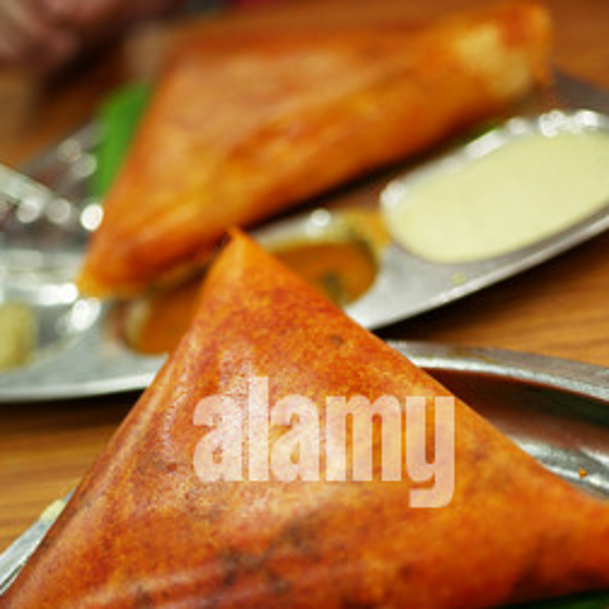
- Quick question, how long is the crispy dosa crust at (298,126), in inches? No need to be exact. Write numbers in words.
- Ten inches.
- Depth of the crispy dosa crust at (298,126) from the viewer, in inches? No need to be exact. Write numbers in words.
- Thirty-two inches.
